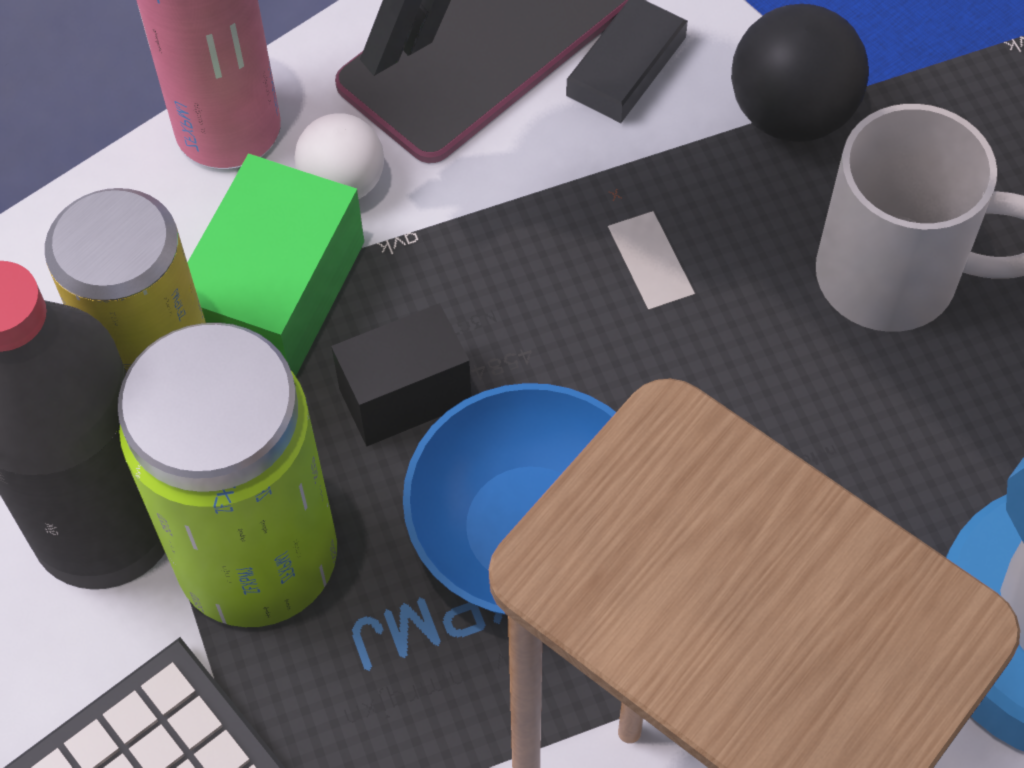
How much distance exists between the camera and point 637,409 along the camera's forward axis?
0.52 metres

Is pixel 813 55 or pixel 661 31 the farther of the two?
pixel 661 31

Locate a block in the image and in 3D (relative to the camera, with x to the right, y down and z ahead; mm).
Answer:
(626,58), at (57, -162, 923)

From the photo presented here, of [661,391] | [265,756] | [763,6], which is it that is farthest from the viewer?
[763,6]

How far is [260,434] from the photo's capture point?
2.215 ft

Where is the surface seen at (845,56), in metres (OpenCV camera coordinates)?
(0.157, -0.154, 0.869)

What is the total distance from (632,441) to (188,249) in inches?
16.87

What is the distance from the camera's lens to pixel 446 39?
0.94 m

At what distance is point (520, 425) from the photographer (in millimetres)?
823

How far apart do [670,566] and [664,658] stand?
0.086 feet

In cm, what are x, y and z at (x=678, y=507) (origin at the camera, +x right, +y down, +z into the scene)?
(4.5, 3.4, 50.4)

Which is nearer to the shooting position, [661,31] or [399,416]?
[399,416]

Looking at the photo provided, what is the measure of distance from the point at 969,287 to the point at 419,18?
0.967 feet

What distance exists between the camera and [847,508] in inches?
19.84

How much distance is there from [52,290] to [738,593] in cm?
48.8

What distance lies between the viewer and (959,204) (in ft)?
2.79

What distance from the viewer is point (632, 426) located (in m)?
0.52

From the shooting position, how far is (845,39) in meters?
0.87
